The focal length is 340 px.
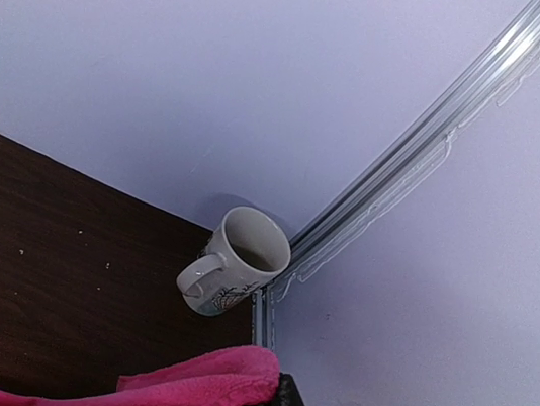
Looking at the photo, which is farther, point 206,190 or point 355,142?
point 206,190

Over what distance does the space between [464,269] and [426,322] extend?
2.66 inches

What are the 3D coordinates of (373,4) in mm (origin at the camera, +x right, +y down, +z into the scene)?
(113, -216, 320)

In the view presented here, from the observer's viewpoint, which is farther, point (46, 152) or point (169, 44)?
point (46, 152)

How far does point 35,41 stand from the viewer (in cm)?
32.0

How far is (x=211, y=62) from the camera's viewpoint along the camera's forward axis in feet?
1.197

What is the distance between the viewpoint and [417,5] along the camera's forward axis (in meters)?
0.317

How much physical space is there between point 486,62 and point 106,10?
458mm

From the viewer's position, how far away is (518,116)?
0.312 metres

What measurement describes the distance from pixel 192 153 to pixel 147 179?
85mm

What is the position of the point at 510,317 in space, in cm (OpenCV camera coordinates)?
(21.3, 10.1, 24.1)

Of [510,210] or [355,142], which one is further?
[355,142]

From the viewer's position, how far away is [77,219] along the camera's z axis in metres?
0.409

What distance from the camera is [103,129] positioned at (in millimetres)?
413

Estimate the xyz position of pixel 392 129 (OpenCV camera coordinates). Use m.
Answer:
(0.164, -0.098, 0.431)

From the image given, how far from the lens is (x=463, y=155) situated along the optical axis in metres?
0.368

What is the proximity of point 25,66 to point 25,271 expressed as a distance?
10.16 inches

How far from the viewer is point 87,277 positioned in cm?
37.0

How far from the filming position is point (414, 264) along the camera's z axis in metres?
0.370

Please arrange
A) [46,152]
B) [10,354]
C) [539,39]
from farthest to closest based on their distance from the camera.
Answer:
[46,152], [539,39], [10,354]

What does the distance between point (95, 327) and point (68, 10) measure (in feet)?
1.200

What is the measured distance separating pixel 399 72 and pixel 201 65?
23.5 cm

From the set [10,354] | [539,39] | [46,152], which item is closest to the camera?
[10,354]
